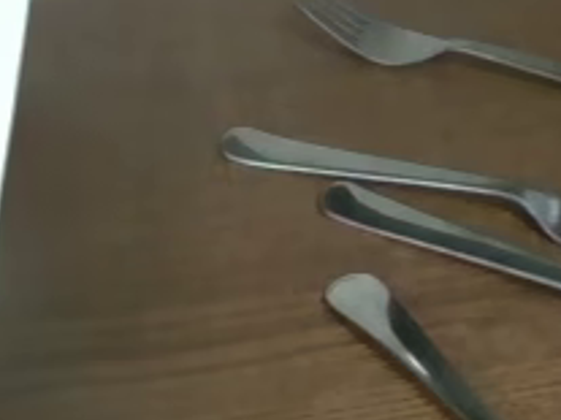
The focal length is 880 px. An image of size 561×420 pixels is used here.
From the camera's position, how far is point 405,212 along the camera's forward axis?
318mm

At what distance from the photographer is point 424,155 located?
0.34 meters

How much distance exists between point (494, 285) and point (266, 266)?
0.08 m

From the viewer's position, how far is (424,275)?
0.30 m

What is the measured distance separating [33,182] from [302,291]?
0.13 meters

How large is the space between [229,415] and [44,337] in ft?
0.24

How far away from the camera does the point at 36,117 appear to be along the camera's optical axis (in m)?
0.39

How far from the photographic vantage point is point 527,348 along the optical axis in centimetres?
27.3

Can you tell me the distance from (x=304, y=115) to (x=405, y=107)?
41mm

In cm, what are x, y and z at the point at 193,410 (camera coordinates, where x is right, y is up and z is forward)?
(-2.7, -6.2, 27.3)

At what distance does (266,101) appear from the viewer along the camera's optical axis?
37.3cm

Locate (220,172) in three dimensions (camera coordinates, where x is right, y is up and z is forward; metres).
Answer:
(-0.023, 0.015, 0.346)

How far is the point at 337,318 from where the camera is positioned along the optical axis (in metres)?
0.29

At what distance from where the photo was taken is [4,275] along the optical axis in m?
0.32

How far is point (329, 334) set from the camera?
28.6cm

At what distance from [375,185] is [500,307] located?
70 millimetres

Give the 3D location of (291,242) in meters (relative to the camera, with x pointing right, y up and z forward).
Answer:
(0.004, -0.011, 0.315)

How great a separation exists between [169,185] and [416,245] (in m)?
0.10
